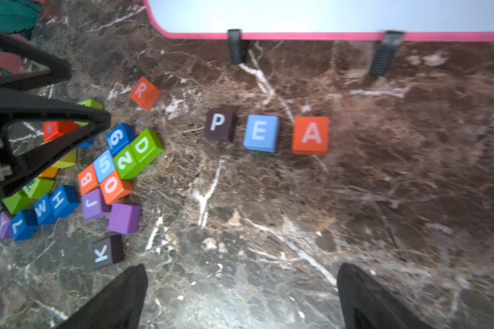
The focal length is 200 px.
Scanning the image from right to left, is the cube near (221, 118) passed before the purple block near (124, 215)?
yes
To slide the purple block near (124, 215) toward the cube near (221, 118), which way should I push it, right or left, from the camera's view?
right
